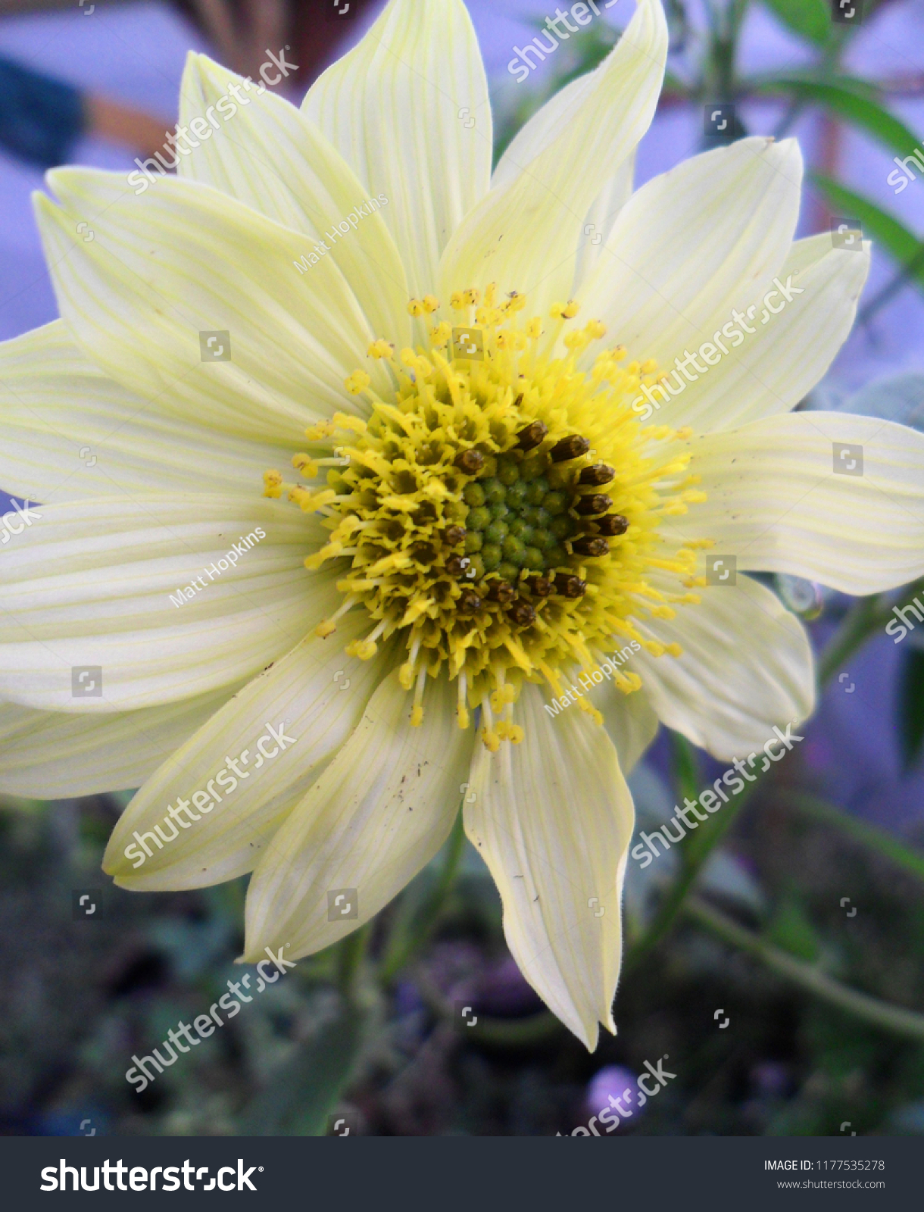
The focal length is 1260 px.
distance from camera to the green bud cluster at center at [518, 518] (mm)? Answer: It's roughly 84 mm from the lens.
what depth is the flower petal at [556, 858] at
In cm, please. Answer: 9 cm, roughly.
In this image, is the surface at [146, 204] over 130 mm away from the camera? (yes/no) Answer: no
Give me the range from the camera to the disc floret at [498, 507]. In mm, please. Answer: The camera is 84 mm from the disc floret at [498, 507].
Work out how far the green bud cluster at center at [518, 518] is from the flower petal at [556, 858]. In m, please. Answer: Looks like 0.02 m.
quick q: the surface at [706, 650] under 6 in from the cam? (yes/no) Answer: yes
